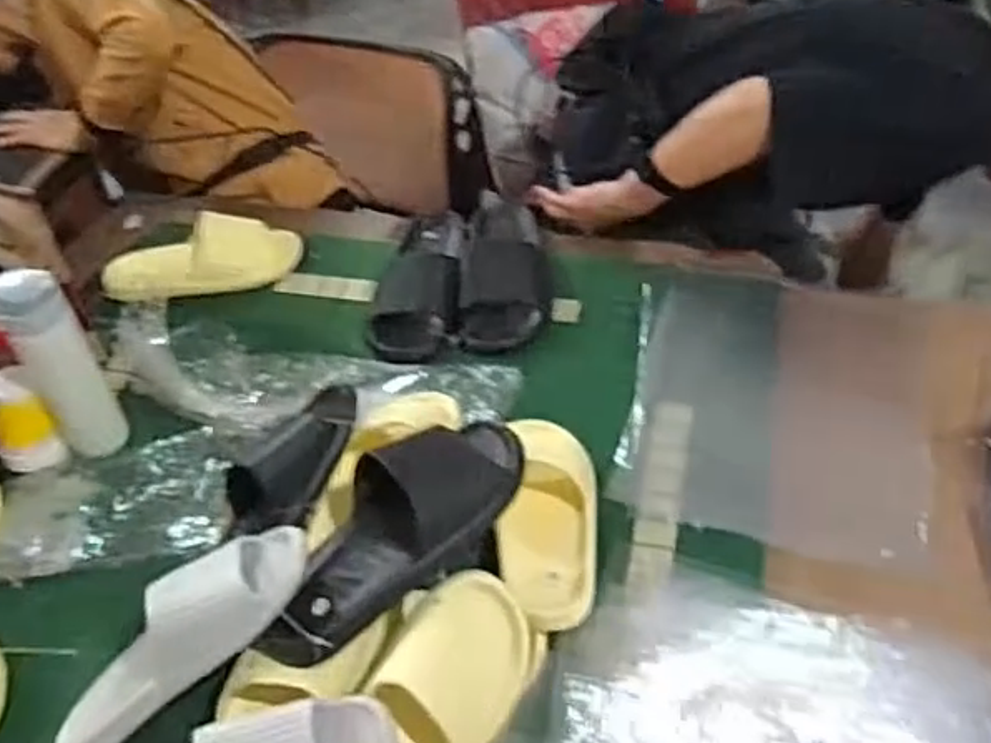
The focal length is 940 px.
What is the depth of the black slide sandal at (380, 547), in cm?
79.0
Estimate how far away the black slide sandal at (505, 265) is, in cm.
116.6
